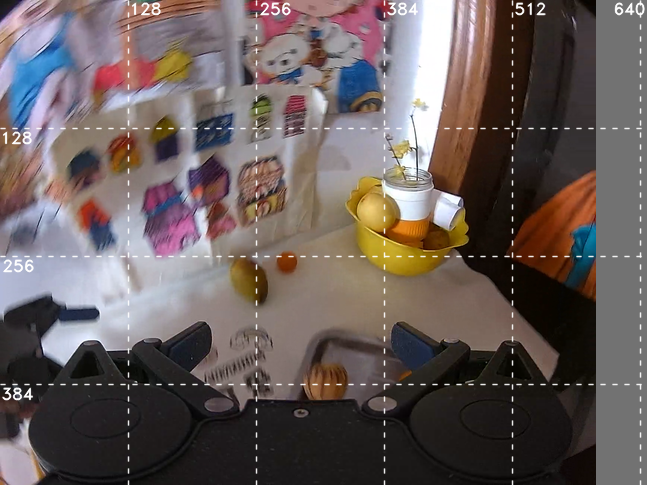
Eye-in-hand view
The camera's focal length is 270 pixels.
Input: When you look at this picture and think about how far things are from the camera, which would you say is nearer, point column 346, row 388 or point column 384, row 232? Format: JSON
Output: {"estimate": "point column 346, row 388"}
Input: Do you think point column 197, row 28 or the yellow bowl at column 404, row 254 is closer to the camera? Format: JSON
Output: {"estimate": "point column 197, row 28"}
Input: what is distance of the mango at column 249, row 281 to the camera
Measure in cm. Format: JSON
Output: {"estimate_cm": 39.5}
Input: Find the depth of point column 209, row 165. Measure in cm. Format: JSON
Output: {"estimate_cm": 33.0}
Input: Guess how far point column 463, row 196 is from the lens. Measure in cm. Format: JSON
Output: {"estimate_cm": 47.0}
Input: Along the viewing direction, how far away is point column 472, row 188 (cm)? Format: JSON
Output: {"estimate_cm": 47.0}
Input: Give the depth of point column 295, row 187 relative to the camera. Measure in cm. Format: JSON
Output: {"estimate_cm": 42.9}
